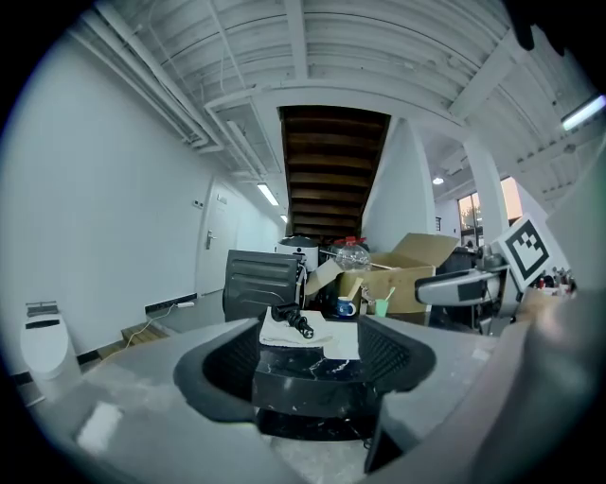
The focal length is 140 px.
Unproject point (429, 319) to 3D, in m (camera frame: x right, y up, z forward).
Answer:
(0.646, -0.395, 0.573)

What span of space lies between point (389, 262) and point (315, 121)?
5.543 ft

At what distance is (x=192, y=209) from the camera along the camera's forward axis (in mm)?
1759

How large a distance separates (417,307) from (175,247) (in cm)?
258.9

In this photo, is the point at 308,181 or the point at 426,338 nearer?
the point at 426,338

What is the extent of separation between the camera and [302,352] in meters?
0.36

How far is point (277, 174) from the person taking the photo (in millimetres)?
2776

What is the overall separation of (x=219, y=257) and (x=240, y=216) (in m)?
1.13

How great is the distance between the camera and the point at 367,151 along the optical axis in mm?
1553

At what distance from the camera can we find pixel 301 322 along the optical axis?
478 mm

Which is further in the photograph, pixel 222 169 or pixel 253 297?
pixel 222 169

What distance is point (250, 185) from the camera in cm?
333.7

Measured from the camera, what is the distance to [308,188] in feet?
6.98

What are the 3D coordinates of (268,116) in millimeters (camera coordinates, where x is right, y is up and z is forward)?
(-444, 1461, 1253)

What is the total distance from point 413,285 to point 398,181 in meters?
1.24

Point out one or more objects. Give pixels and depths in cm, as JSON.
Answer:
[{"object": "hair dryer", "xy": [292, 320], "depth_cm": 49.5}]

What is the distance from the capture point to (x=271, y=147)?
5.821ft

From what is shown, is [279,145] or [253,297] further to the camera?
[279,145]
